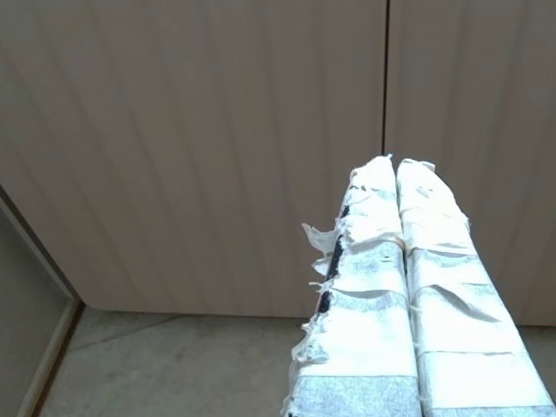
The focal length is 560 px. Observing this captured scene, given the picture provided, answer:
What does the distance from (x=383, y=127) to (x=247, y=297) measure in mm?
368

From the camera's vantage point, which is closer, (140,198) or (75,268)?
(140,198)

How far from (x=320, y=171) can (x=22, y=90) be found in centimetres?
29.3

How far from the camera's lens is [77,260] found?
0.783 metres

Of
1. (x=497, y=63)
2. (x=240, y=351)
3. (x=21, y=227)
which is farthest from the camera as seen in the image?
(x=240, y=351)

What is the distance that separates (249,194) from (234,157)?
0.059 meters

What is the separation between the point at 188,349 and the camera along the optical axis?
2.868ft

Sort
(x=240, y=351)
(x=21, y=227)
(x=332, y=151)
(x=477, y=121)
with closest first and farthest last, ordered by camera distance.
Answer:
(x=477, y=121), (x=332, y=151), (x=21, y=227), (x=240, y=351)

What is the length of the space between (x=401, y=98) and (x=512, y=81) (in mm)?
97

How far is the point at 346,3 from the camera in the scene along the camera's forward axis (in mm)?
441

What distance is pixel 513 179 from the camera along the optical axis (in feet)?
1.830

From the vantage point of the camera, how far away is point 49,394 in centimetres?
85.4

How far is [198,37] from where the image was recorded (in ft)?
1.590

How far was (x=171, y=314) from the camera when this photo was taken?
923 millimetres

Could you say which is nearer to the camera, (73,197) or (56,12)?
(56,12)

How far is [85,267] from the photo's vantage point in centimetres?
79.3

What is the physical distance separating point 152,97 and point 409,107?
0.781 feet

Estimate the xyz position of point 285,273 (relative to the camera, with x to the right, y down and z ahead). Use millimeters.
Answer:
(11, 86, 746)

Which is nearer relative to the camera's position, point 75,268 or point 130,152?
point 130,152

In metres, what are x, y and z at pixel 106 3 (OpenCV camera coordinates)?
(-0.136, -0.165, 0.474)

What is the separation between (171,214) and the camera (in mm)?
679

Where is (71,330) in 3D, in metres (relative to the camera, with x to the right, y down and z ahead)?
(-0.317, 0.190, 0.918)

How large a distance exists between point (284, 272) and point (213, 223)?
126 mm
